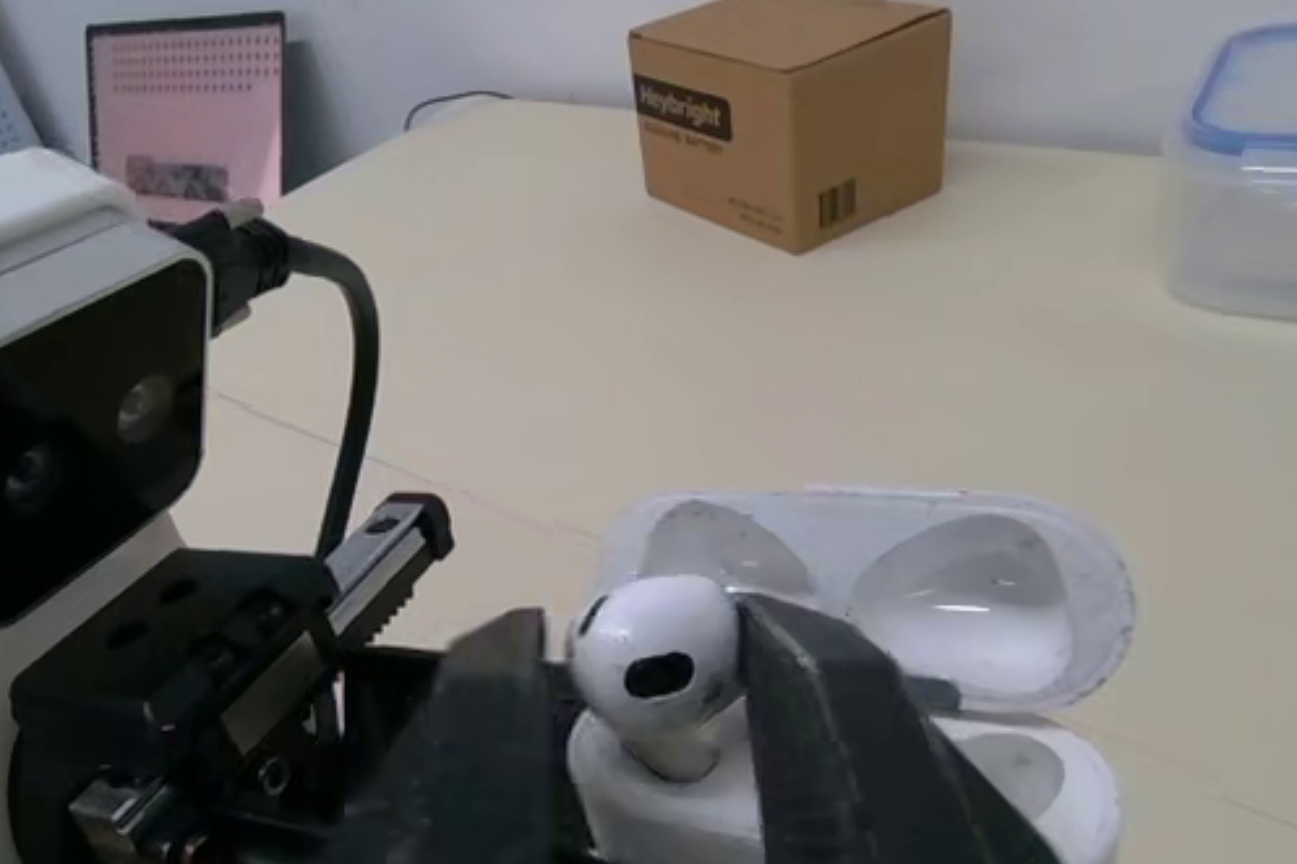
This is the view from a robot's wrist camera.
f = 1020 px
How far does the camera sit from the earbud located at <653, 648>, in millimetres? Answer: That's 92 mm.
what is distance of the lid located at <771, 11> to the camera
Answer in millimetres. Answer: The camera is 578 mm from the lid located at <771, 11>.
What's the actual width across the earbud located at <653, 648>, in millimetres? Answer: 15 mm or so.
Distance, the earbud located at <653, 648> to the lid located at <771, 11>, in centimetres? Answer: It comes to 58.8 cm.
